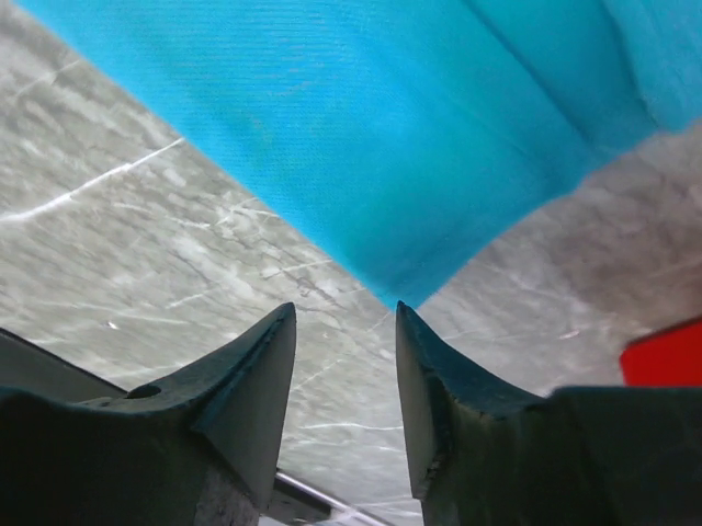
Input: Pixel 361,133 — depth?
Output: 15.6 centimeters
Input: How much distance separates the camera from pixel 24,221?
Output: 21.5 centimeters
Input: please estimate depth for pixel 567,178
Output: 15.6 centimeters
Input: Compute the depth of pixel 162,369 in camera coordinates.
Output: 29.2 centimeters
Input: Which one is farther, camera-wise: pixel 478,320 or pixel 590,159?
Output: pixel 478,320
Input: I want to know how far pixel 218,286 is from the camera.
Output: 22.6 centimeters
